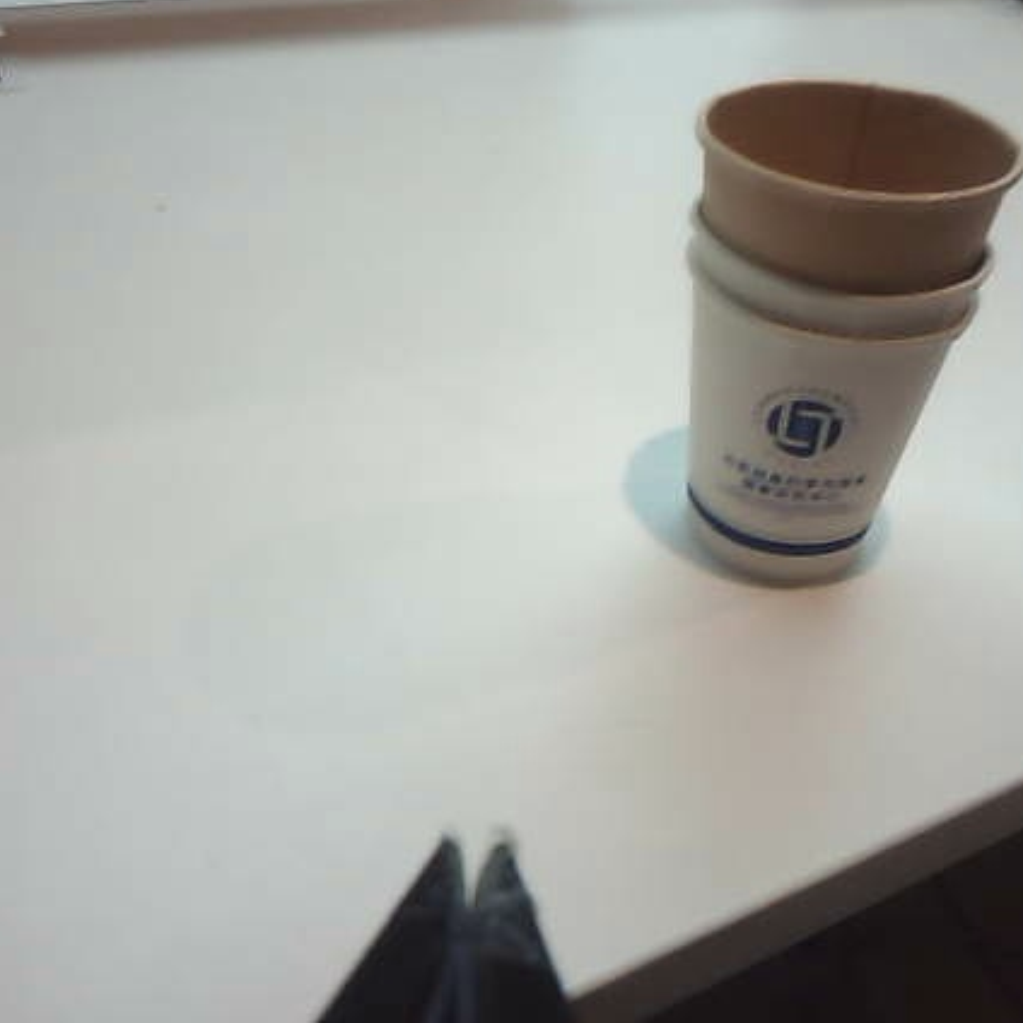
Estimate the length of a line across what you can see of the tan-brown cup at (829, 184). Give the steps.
Actual span ~ 6.5 cm
Edge pixels: (705, 172), (1001, 202)
Span in pixels = sqrt((1001 - 705)**2 + (202 - 172)**2) = 298 px
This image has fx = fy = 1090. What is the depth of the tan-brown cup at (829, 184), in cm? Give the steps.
Depth = focal length * actual span / span in pixels = 1090 * 6.5 / 298 = 23.8 cm
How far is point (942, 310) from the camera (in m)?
0.251
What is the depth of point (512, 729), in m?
0.262
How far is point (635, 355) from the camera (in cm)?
40.4
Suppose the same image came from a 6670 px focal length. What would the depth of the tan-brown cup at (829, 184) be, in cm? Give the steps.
Depth = focal length * actual span / span in pixels = 6670 * 6.5 / 298 = 145.5 cm
